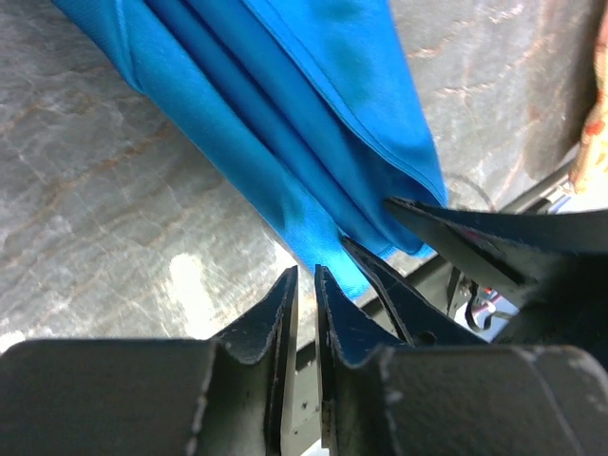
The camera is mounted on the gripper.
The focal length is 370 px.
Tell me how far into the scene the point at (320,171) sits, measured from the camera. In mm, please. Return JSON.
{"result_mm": 161}
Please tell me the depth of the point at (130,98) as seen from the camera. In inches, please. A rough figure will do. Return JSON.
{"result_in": 4}
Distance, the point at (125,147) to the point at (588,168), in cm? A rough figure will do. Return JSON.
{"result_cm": 47}
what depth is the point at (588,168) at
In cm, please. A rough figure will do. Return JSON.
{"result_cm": 40}
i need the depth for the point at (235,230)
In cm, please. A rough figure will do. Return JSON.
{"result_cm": 16}
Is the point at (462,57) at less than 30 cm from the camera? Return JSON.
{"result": true}
